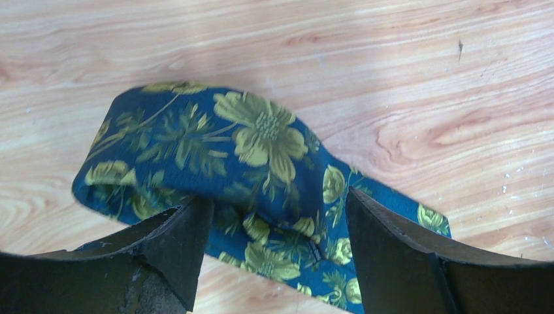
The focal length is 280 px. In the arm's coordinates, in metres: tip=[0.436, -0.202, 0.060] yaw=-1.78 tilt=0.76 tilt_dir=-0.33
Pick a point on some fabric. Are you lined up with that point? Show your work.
Fabric: pixel (195, 139)
Spot straight below the gripper: (279, 192)
Offset right in the picture ≈ -0.039 m
Offset up in the picture ≈ 0.030 m
Picture right, in the arm's axes = (cos(yaw), sin(yaw)) = (cos(-1.78), sin(-1.78)) = (-0.208, -0.978)
Picture up, in the arm's axes = (-sin(yaw), cos(yaw)) = (0.978, -0.208)
Move = offset right * picture right + offset up * picture up = -0.039 * (-0.208, -0.978) + 0.030 * (0.978, -0.208) = (0.037, 0.032) m
Goal = tip + move = (0.436, -0.202) + (0.037, 0.032) = (0.473, -0.170) m
Distance to move = sqrt(0.037^2 + 0.032^2) = 0.049 m
Lined up (within 0.02 m)? 0.049 >= 0.02, so no
